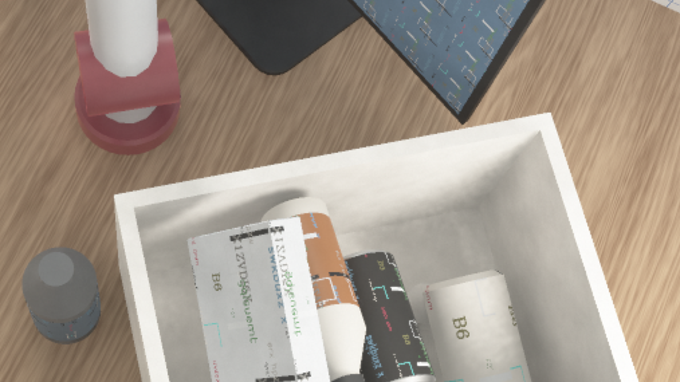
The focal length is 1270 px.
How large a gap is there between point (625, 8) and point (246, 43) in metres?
0.421

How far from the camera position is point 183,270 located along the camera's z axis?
1.234m

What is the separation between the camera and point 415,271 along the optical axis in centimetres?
126.8

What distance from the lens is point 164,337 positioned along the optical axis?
1211 millimetres

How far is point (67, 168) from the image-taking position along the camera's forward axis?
125.3cm

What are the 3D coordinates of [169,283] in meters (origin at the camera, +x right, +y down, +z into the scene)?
(-0.165, 0.090, 1.228)

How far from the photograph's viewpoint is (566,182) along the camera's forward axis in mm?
1084

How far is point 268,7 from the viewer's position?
1.330 meters

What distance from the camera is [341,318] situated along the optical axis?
40.11 inches

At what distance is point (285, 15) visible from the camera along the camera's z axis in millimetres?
1330

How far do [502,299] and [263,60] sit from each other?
13.99 inches

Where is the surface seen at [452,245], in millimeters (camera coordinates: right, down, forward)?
(113, 55, 1282)

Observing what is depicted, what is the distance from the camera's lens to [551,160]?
1089 millimetres

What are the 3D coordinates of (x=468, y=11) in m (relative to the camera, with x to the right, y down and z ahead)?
(0.107, -0.150, 1.065)
